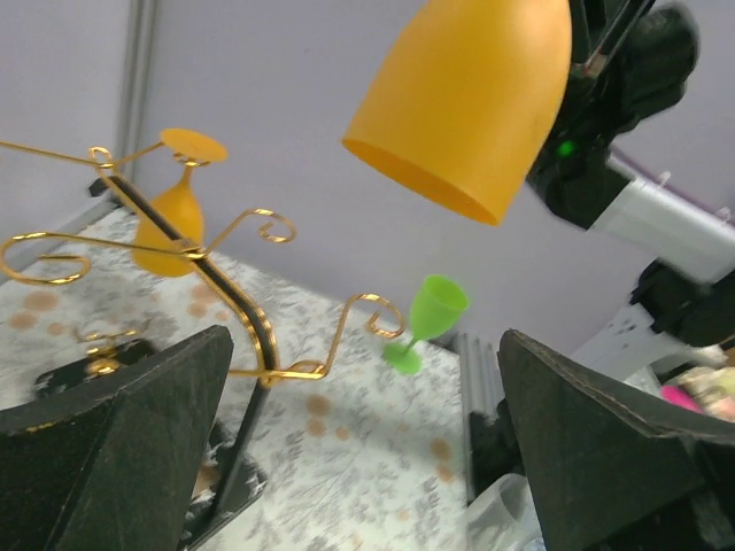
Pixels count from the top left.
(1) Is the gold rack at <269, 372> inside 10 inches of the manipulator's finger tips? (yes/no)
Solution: yes
